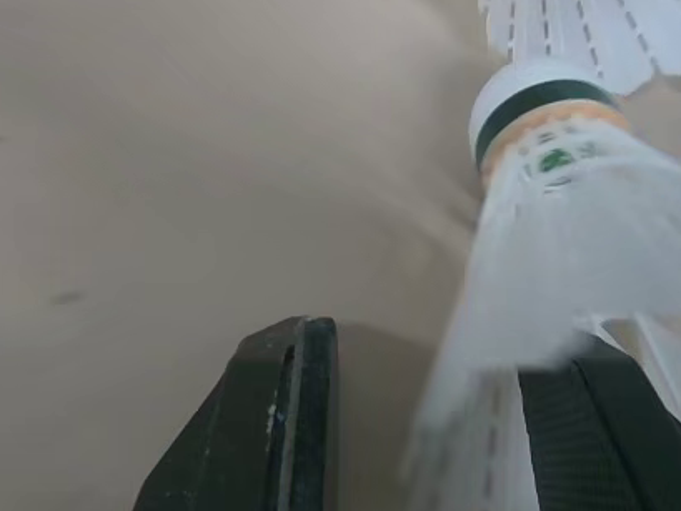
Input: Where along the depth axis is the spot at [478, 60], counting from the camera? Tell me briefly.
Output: Approximately 0.132 m.
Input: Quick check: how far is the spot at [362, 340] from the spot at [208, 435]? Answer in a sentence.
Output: The distance is about 0.037 m.
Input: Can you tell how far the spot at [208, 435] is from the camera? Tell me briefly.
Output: Close to 0.066 m.
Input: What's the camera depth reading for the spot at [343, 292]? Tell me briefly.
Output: Approximately 0.103 m.
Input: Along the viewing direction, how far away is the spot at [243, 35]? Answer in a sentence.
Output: It's roughly 0.120 m from the lens.
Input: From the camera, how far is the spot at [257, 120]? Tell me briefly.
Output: Maybe 0.114 m.
